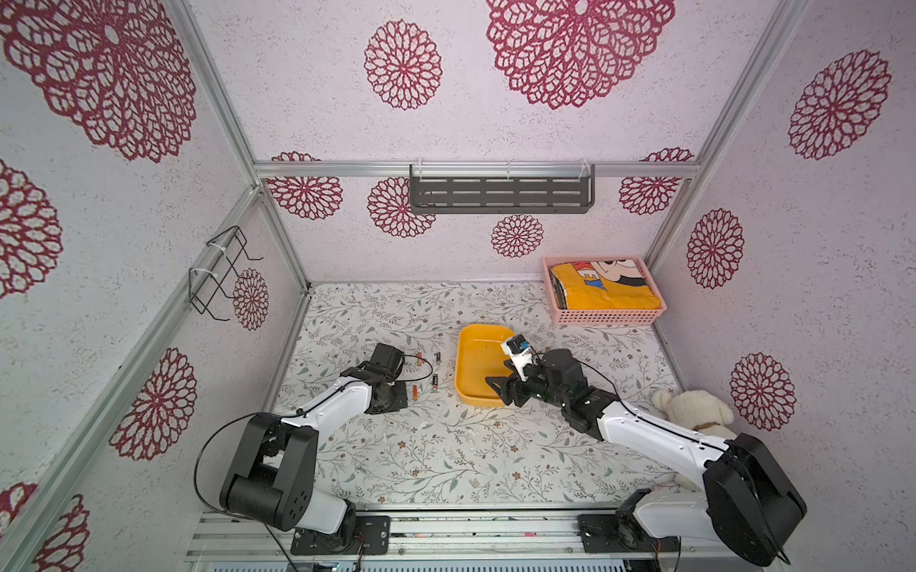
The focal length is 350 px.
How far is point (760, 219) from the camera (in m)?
0.79
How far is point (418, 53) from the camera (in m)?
0.77
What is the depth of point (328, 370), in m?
1.02
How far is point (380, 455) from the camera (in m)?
0.87
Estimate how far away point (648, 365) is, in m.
1.03
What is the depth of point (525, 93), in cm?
83.5
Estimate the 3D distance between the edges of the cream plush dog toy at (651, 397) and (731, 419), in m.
0.17
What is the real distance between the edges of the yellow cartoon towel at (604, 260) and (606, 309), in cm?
20.7
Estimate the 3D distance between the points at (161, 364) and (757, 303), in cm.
127.1
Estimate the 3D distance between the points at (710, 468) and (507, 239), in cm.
87.0
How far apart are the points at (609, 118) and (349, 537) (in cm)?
110.1
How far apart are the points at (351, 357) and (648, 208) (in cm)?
100.6
